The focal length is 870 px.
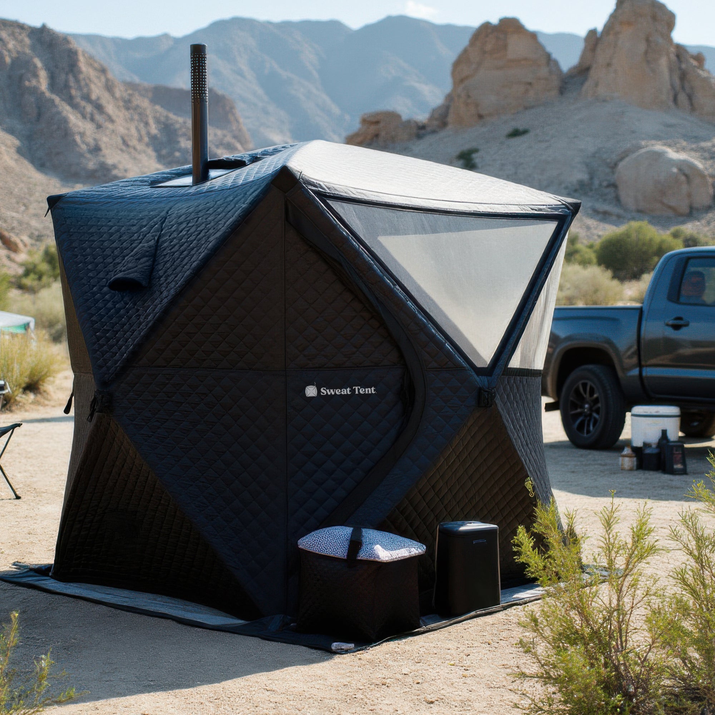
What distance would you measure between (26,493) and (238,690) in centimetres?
466

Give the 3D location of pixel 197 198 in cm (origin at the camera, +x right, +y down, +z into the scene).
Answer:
(-88, -87, 479)

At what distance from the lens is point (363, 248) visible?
4.32m

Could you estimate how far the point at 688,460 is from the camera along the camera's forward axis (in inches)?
362

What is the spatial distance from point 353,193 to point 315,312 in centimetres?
64

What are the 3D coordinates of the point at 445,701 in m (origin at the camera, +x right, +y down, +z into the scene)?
(0.33, 1.30, 3.28)

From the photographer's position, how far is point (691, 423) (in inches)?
408

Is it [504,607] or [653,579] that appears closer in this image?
[653,579]

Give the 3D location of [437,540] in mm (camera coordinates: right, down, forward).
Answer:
(396, 907, 4305)

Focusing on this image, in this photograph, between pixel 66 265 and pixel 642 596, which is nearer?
pixel 642 596

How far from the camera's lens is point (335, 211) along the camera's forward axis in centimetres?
430

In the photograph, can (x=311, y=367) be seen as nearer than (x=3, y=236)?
Yes

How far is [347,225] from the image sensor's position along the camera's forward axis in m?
4.31

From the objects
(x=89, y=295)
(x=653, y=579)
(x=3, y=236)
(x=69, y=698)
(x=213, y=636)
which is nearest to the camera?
(x=69, y=698)

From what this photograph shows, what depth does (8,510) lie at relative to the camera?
22.1 ft

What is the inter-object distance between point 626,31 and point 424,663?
212 ft

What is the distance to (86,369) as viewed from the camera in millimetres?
5059

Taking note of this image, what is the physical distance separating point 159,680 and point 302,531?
1061 millimetres

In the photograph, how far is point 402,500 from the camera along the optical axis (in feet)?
14.3

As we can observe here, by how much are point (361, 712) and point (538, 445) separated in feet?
7.92

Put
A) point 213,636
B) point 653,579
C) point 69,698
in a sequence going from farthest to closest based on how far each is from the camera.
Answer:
point 213,636
point 653,579
point 69,698

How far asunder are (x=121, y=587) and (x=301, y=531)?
3.99ft

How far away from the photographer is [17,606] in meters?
4.44
